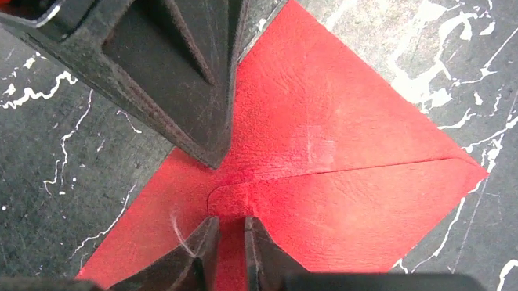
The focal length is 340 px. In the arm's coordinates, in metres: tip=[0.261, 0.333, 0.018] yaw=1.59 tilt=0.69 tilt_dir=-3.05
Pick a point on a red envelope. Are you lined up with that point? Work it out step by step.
Red envelope: at (345, 169)
Spot straight below the gripper: (230, 222)
Error right in the picture ~ 0.049 m
Error up in the picture ~ 0.024 m
Picture right, in the arm's axes = (cos(yaw), sin(yaw)) = (cos(1.59), sin(1.59)) = (-0.019, 1.000)
Picture up, in the arm's axes = (-sin(yaw), cos(yaw)) = (-1.000, -0.019)
Move = error right * picture right + error up * picture up = 0.049 * (-0.019, 1.000) + 0.024 * (-1.000, -0.019) = (-0.025, 0.049) m
New position = tip + move = (0.261, 0.333) + (-0.025, 0.049) = (0.236, 0.382) m
Distance to move = sqrt((-0.025)**2 + 0.049**2) = 0.055 m
Lined up (within 0.02 m)? 0.055 >= 0.02, so no
